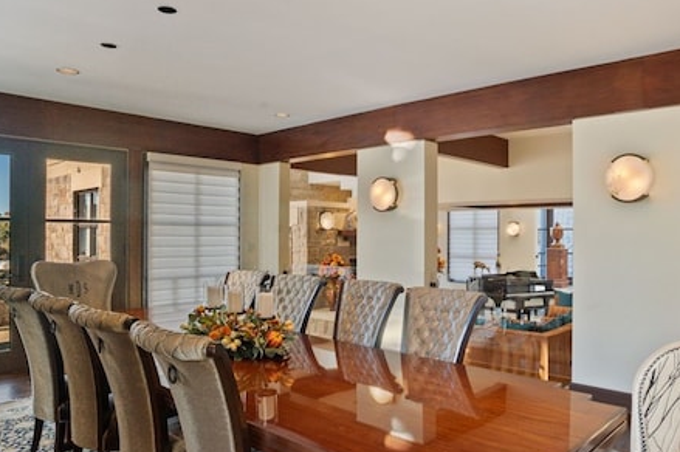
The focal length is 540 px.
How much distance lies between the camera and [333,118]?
5592 millimetres

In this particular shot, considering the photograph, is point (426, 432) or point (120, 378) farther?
point (120, 378)

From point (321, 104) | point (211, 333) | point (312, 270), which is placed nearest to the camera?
point (211, 333)

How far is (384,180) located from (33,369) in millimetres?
3070

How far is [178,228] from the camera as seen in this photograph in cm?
601

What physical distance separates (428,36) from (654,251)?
2.04m

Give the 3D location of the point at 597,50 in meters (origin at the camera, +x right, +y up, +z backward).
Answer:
(1.66, 1.14, -3.31)

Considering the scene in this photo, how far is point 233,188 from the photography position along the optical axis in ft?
21.2

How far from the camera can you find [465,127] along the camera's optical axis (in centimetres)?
444

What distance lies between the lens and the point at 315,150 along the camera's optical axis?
19.1ft

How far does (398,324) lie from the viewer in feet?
12.3

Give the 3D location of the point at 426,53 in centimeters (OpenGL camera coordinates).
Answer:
(58, 114, -352)

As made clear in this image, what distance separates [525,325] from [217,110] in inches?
142

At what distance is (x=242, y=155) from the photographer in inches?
257

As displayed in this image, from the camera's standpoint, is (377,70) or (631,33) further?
(377,70)

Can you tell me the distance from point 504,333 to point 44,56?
418 centimetres

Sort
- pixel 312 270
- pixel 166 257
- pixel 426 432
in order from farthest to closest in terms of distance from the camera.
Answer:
pixel 312 270 → pixel 166 257 → pixel 426 432

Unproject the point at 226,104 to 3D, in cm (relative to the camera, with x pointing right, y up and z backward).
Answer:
(-103, 112, -514)

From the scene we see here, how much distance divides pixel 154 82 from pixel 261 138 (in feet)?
7.26

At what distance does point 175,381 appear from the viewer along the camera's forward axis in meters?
1.82

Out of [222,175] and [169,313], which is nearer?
[169,313]

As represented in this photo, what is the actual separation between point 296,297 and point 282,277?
0.23 metres

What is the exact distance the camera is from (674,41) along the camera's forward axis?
3.08 meters
